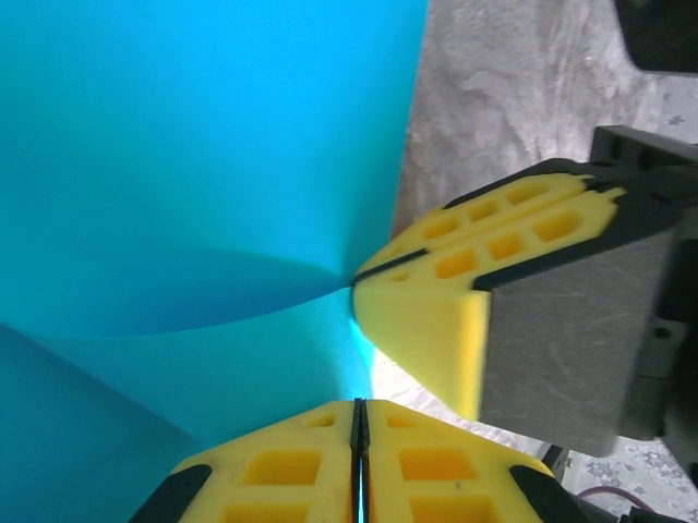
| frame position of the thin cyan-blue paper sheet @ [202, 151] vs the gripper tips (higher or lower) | higher |
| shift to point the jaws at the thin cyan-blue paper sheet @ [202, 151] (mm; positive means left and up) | (28, 57) |
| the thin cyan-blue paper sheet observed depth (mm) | 74 |
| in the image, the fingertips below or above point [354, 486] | above |
